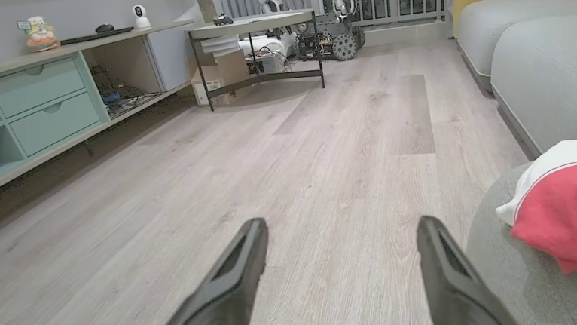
what is distance of the spot at (293, 94) to the camera
Measure in feet. Just the number.
Answer:
8.0
Which of the spot at (102, 30) and the spot at (450, 54) is the camera farther from?
Answer:
spot at (450, 54)
How far away does the spot at (132, 102) sit from the point where this was shot in feet? Just the number.
Answer:
7.1
